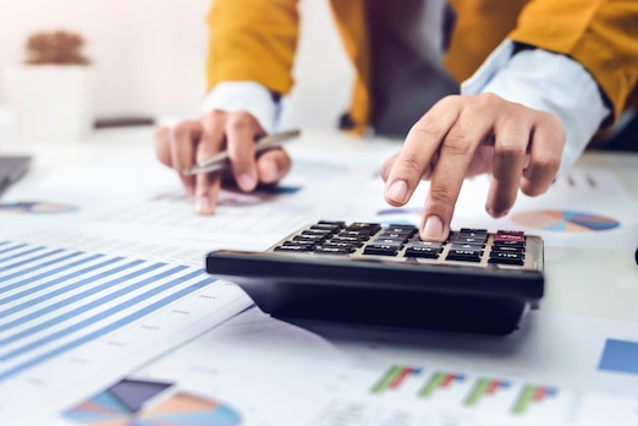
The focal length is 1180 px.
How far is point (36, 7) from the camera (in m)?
1.539
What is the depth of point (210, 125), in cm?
88.9
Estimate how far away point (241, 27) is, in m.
1.053
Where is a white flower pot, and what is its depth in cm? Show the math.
Position in the image: (51, 100)
Endpoints: (6, 87), (92, 114)
Span in the image = sqrt((92 - 6)^2 + (114 - 87)^2) = 90 px
Actual span ≈ 9.0 cm
Distance from the camera = focal length * actual span / span in the image = 1180 * 9.0 / 90 = 118.0 cm
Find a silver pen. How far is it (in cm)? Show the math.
Position in the image: (224, 156)
Endpoints: (183, 174), (300, 130)
Span in the image = sqrt((300 - 183)^2 + (174 - 130)^2) = 125 px
Actual span ≈ 9.0 cm
Distance from the camera = focal length * actual span / span in the image = 1180 * 9.0 / 125 = 85.0 cm
